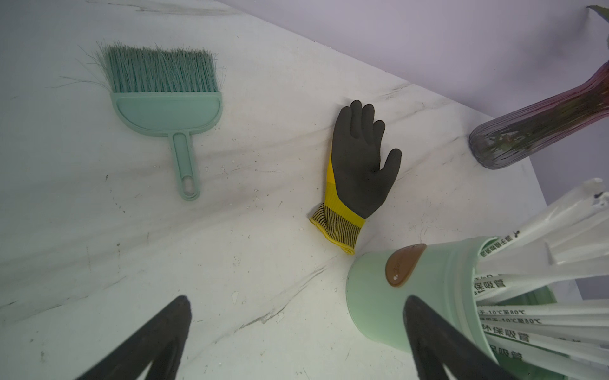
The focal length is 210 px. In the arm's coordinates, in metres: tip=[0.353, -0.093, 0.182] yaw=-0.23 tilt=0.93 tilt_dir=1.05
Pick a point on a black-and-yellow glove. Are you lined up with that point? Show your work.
Black-and-yellow glove: at (358, 184)
Spot straight below the gripper: (245, 295)
Offset right in the image ≈ 0.148 m
Offset up in the image ≈ 0.137 m
Image right, in the arm's axes = (cos(yaw), sin(yaw)) = (cos(-0.23), sin(-0.23)) = (0.974, -0.228)
Image up, in the arm's axes = (-sin(yaw), cos(yaw)) = (0.228, 0.974)
Move = offset right × image right + offset up × image up = 0.148 × (0.974, -0.228) + 0.137 × (0.228, 0.974) = (0.175, 0.100) m
New position = tip + move = (0.353, -0.093) + (0.175, 0.100) = (0.528, 0.007) m
Distance to move = √(0.175² + 0.100²) = 0.202 m
Lined up (within 0.02 m)? 0.202 ≥ 0.02, so no
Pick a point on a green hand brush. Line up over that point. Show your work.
Green hand brush: at (166, 95)
Spot straight below the gripper: (245, 295)
Offset right in the image ≈ -0.118 m
Offset up in the image ≈ 0.209 m
Image right, in the arm's axes = (cos(yaw), sin(yaw)) = (cos(-0.23), sin(-0.23)) = (0.974, -0.228)
Image up, in the arm's axes = (-sin(yaw), cos(yaw)) = (0.228, 0.974)
Move = offset right × image right + offset up × image up = -0.118 × (0.974, -0.228) + 0.209 × (0.228, 0.974) = (-0.067, 0.230) m
New position = tip + move = (0.353, -0.093) + (-0.067, 0.230) = (0.286, 0.137) m
Distance to move = √((-0.067)² + 0.230²) = 0.240 m
Lined up before the move (within 0.02 m)? 0.240 ≥ 0.02, so no
